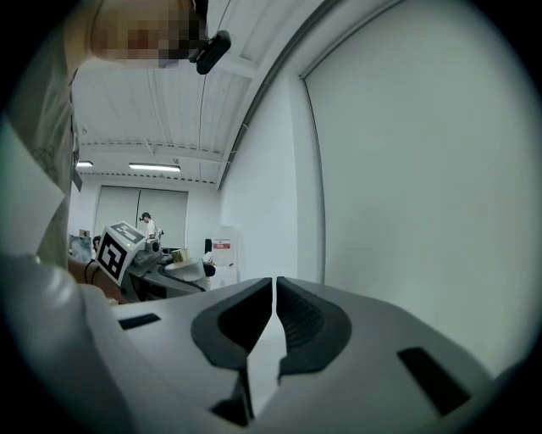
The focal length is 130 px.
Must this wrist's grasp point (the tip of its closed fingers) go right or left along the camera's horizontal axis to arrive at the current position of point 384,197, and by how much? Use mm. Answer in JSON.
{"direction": "right", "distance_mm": 394}

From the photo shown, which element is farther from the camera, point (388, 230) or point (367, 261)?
point (367, 261)

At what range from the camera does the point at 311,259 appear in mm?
541

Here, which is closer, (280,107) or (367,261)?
(367,261)

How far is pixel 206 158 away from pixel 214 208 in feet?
6.801

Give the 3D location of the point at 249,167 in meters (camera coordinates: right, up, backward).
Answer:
(-0.248, 0.499, -1.282)

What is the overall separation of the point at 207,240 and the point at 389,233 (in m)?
3.911

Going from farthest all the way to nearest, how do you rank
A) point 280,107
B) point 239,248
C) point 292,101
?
point 239,248 > point 280,107 > point 292,101

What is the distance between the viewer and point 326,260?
547 mm

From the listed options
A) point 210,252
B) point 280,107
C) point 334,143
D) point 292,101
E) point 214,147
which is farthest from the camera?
point 210,252

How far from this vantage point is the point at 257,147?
1.105 meters

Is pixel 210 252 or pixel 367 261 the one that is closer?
pixel 367 261

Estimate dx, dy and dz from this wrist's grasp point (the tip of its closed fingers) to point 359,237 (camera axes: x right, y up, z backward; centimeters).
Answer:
(33.8, -3.5, -32.6)

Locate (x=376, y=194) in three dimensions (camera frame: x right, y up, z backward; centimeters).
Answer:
(37.5, 7.4, -38.7)

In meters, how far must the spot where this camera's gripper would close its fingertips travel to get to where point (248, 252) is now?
1.028

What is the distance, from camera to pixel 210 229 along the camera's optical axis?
3960 millimetres

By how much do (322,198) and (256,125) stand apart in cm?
121.2

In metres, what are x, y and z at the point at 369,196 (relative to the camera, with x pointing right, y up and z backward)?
(0.361, 0.070, -0.409)

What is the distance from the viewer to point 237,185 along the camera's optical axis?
174.1cm

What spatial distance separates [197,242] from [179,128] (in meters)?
3.267

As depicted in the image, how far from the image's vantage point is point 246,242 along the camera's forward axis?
1.139m

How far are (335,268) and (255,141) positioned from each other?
50.96 inches

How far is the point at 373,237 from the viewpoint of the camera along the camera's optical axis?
0.384m

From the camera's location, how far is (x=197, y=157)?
2.293 meters

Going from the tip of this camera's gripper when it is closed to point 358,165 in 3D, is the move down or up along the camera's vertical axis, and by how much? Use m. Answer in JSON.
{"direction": "up", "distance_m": 0.256}

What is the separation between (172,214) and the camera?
356.8 cm

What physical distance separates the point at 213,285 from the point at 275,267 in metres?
0.943
